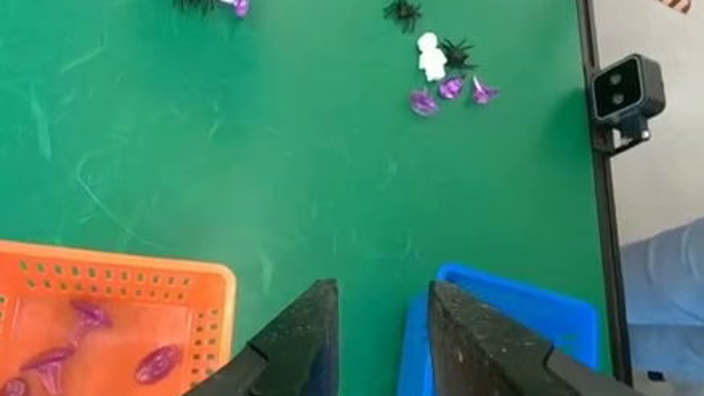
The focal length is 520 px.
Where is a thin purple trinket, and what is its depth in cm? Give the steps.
Location: (161, 359)
Edge pixels: (139, 382), (176, 345)
Span in the image = sqrt((176 - 139)^2 + (382 - 345)^2) = 52 px
Real span ≈ 2.5 cm
Distance from the camera = focal length * real span / span in the image = 520 * 2.5 / 52 = 25.0 cm
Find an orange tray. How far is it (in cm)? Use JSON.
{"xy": [7, 318], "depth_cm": 24.5}
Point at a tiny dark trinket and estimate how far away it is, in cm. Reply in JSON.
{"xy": [403, 12], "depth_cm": 39.3}
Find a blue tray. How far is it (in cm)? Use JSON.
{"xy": [552, 313], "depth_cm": 31.4}
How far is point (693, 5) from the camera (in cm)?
201.6
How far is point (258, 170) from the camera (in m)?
0.320
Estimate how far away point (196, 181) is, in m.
0.305
